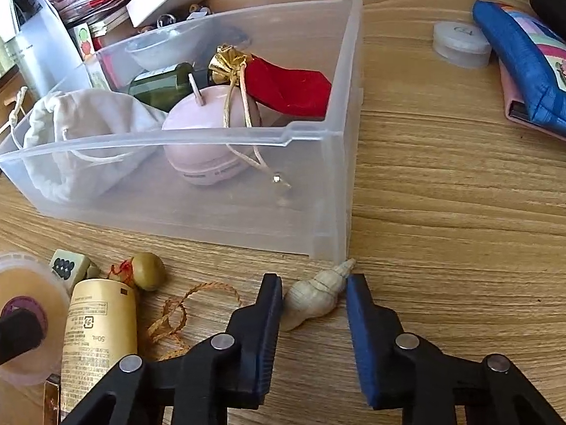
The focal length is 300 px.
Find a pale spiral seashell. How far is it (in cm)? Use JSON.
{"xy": [318, 294], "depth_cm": 11.7}
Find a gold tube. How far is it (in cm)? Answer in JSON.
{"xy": [97, 331], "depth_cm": 9.6}
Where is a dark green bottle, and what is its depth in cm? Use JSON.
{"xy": [159, 84], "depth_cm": 20.6}
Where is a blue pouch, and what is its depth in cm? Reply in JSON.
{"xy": [557, 84], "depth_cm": 12.8}
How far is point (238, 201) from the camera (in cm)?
11.2
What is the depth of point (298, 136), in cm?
7.9
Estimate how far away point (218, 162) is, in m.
0.093
